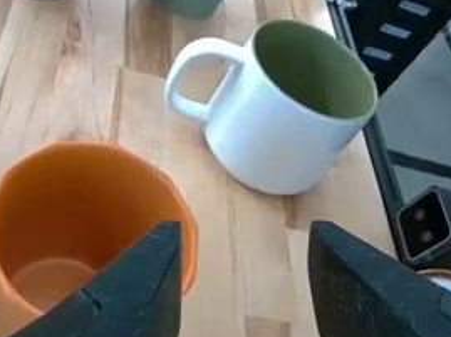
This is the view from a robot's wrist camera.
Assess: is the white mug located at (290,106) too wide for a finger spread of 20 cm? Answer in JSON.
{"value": false}
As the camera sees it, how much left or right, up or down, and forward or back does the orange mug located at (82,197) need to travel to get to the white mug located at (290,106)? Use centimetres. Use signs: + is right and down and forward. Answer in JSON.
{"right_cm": 11.3, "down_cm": -5.0, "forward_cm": 7.0}
